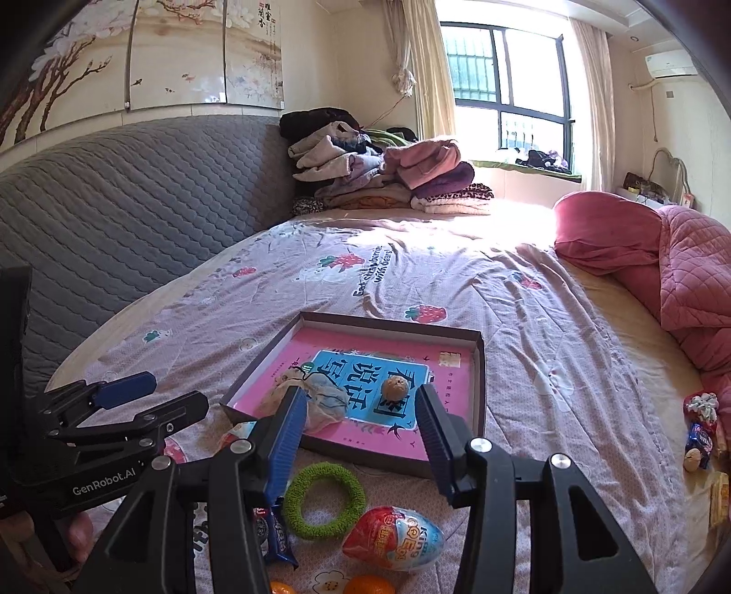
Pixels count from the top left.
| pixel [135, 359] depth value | 40.4 centimetres |
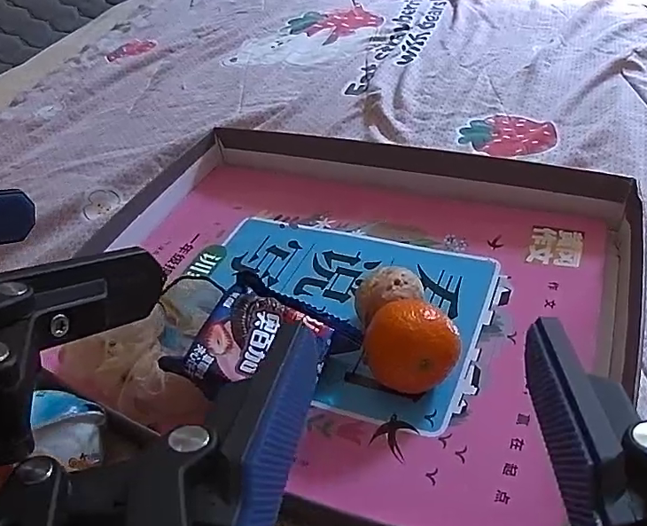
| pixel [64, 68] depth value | 63.7 centimetres |
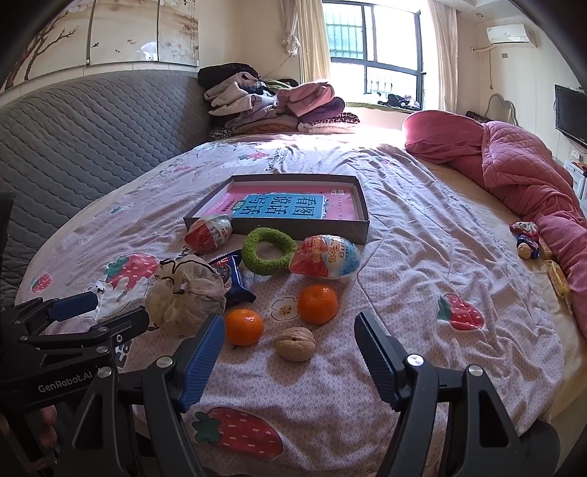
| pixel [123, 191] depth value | 61.1 centimetres |
